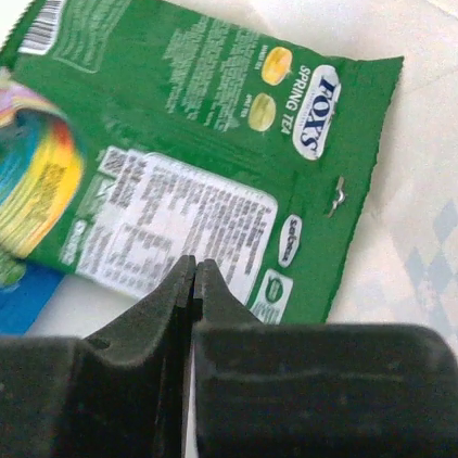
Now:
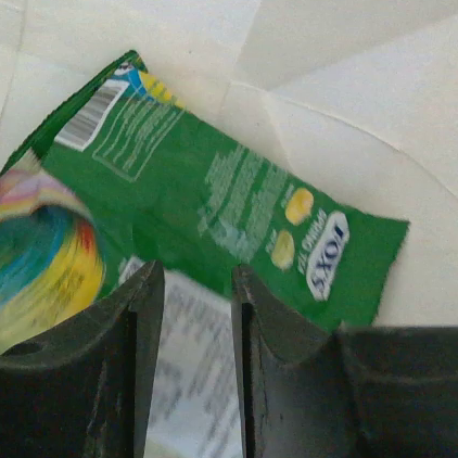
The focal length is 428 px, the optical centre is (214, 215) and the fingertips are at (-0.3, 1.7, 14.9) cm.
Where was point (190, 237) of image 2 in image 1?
[160, 116]
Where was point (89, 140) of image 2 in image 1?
[49, 43]
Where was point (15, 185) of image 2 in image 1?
out of view
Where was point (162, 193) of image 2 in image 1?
[124, 79]
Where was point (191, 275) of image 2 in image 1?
[170, 154]
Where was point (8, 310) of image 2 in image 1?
[5, 210]
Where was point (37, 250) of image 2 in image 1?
[18, 152]
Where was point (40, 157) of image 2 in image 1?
[11, 71]
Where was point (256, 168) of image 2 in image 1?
[223, 36]
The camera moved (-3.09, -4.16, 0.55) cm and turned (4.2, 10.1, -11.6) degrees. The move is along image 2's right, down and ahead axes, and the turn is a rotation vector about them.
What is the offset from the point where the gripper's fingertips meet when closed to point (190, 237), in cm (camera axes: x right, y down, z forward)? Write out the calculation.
Same point in image 1: (160, 116)
Lens distortion: small
Corrected for the turn = (160, 116) rotated by (-4.2, -10.1, 11.6) degrees = (101, 129)
Parallax in y = 129 - 237 = -108 px
Pixels from centre = 129 - 215 = -86 px
Depth = (focal length * move down - pixels from centre * move ahead) / parallax = (428 * (-4.16) - (-86) * 0.55) / (-108) = (-1780.48 - (-47.3)) / (-108) = -1733.18 / (-108) = 16.0 cm
Right of the camera = (x - centre x) * depth / focal length = (190 - 214) * 16.0 / 428 = -0.9 cm
Down from the camera = (y - centre y) * depth / focal length = (237 - 215) * 16.0 / 428 = 0.8 cm
Offset = (right, down, depth) - fingertips = (-0.9, 0.8, 16.0) - (-0.3, 1.7, 14.9) = (-0.6, -0.9, 1.1) cm
Between the fingers? maybe
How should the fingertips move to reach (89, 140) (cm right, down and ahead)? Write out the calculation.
Same point in image 1: (49, 43)
Lens distortion: small
Corrected for the turn = (49, 43) rotated by (-4.2, -10.1, 11.6) degrees = (1, 28)
Parallax in y = 28 - 140 = -112 px
Pixels from centre = 28 - 215 = -187 px
Depth = (focal length * move down - pixels from centre * move ahead) / parallax = (428 * (-4.16) - (-187) * 0.55) / (-112) = (-1780.48 - (-102.85)) / (-112) = -1677.63 / (-112) = 15.0 cm
Right of the camera = (x - centre x) * depth / focal length = (89 - 214) * 15.0 / 428 = -4.4 cm
Down from the camera = (y - centre y) * depth / focal length = (140 - 215) * 15.0 / 428 = -2.6 cm
Offset = (right, down, depth) - fingertips = (-4.4, -2.6, 15.0) - (-0.3, 1.7, 14.9) = (-4.1, -4.3, 0.1) cm
Between the fingers? no
